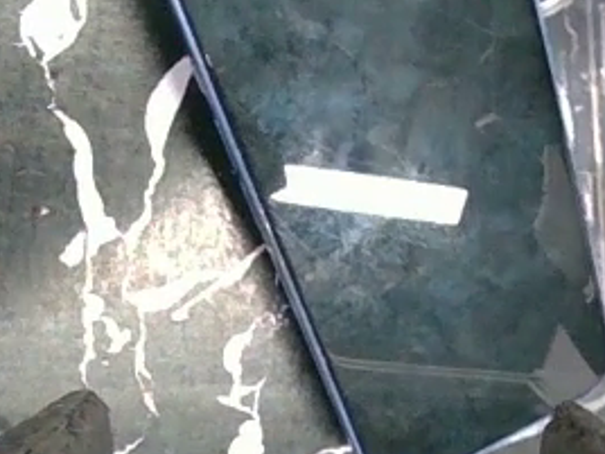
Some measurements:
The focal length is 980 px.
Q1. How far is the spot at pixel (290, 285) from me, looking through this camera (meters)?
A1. It's 0.213m away.

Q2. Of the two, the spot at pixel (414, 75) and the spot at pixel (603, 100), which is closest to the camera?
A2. I'd say the spot at pixel (414, 75).

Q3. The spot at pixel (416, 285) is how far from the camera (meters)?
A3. I'd say 0.219m.

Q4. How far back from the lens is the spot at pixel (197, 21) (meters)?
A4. It's about 0.189m away.

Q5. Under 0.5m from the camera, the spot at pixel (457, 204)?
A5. Yep.

